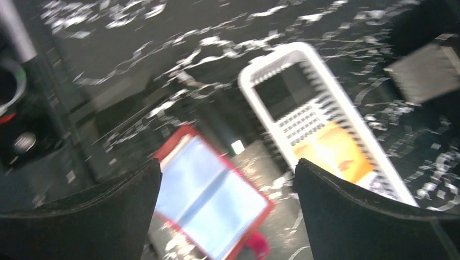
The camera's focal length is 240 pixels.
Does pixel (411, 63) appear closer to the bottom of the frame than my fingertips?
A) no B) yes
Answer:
A
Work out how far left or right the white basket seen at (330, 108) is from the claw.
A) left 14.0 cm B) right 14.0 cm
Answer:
B
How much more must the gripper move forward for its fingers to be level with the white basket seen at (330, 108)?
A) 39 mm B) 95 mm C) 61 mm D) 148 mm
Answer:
D
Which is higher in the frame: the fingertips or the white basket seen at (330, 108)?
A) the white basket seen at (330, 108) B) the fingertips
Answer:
A
